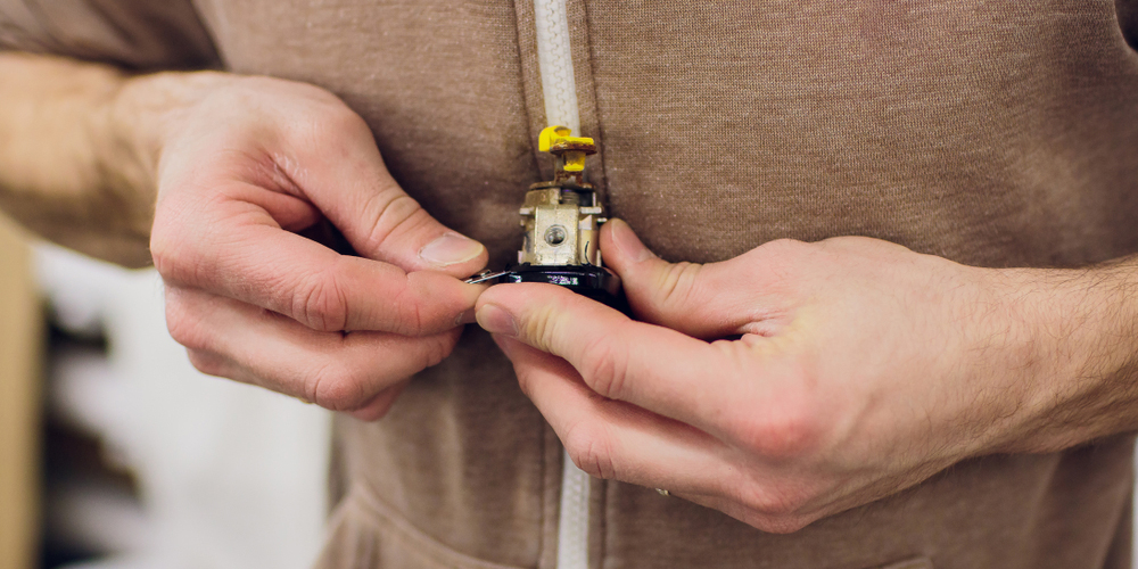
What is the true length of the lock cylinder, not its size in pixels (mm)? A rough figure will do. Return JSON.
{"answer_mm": 47}
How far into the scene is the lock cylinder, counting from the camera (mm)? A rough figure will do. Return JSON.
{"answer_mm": 197}
